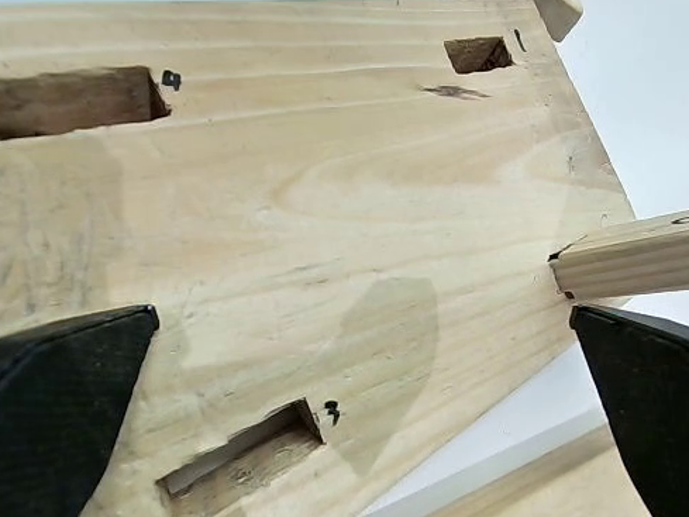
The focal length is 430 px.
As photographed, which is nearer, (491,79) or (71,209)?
(71,209)

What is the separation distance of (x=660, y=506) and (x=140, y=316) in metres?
0.102

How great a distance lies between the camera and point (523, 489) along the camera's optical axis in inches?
4.81

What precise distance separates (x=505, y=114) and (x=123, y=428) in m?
0.155

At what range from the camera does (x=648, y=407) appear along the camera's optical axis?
69 mm

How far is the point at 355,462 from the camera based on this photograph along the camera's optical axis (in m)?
0.102

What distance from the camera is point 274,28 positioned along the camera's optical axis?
13.1 centimetres

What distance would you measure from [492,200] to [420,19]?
2.73 inches

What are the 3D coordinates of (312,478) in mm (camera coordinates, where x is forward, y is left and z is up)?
(97, 8, -52)

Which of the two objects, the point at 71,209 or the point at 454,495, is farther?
the point at 454,495

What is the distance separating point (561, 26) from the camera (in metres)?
0.223

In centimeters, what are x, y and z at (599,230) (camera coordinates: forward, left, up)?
(16.0, -9.5, 1.0)

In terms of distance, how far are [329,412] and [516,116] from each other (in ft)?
0.422

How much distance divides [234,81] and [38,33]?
0.144 feet

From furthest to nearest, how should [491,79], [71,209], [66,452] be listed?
[491,79]
[71,209]
[66,452]

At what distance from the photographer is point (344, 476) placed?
0.100 m

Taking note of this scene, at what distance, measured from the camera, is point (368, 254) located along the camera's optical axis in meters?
0.121

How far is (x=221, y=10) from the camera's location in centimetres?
12.5

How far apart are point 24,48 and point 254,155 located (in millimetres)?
54

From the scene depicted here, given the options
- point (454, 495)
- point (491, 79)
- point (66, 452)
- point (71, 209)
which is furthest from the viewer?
point (491, 79)

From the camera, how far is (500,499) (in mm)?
120

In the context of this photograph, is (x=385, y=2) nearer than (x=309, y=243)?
No

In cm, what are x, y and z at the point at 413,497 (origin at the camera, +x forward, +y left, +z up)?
(12.3, -2.1, -7.2)
